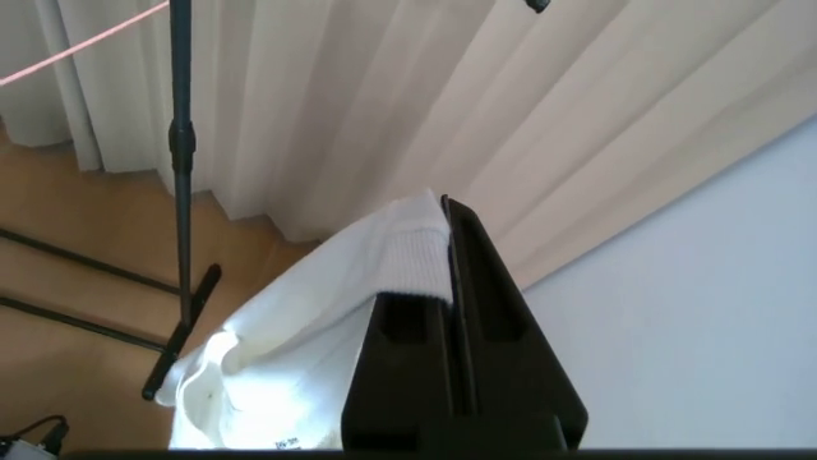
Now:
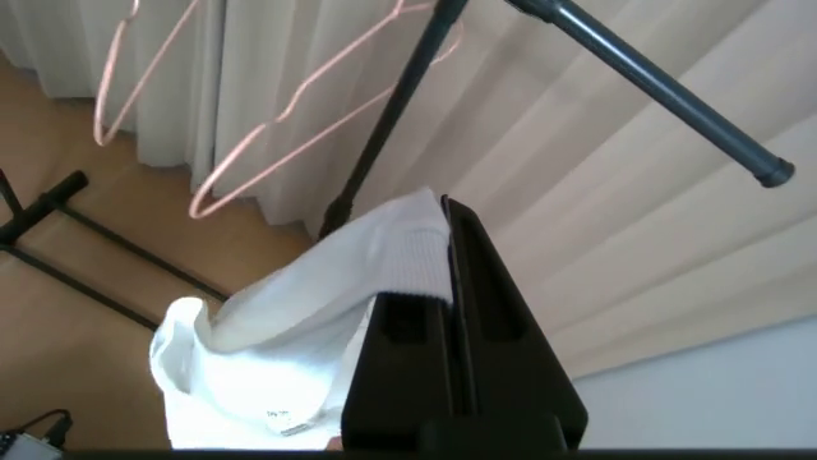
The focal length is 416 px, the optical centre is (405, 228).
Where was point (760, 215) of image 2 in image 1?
[621, 98]
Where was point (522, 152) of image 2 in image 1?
[395, 69]
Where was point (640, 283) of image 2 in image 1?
[536, 189]
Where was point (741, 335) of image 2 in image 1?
[634, 226]
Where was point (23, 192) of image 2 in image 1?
out of view
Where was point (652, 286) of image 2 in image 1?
[548, 191]
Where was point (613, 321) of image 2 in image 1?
[523, 234]
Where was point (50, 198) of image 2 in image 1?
out of view
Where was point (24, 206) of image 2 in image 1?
out of view
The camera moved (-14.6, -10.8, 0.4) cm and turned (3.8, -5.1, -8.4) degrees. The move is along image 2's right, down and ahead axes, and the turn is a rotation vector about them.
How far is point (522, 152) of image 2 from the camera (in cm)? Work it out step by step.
Same point in image 1: (395, 69)
Lens distortion: small
Corrected for the turn = (395, 69) rotated by (-3.8, 5.1, 8.4) degrees = (453, 102)
Parallax in x = 453 - 522 = -69 px
Pixels from centre = 453 - 405 = 48 px
Depth = (focal length × move right - pixels from centre × move ahead) / parallax = (416 × (-14.6) - 48 × 0.4) / (-69) = (-6073.6 - 19.2) / (-69) = -6092.8 / (-69) = 88.3 cm
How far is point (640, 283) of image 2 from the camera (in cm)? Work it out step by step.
Same point in image 1: (536, 189)
Lens distortion: small
Corrected for the turn = (536, 189) rotated by (-3.8, 5.1, 8.4) degrees = (580, 239)
Parallax in x = 580 - 640 = -60 px
Pixels from centre = 580 - 405 = 175 px
Depth = (focal length × move right - pixels from centre × move ahead) / parallax = (416 × (-14.6) - 175 × 0.4) / (-60) = (-6073.6 - 70) / (-60) = -6143.6 / (-60) = 102.4 cm
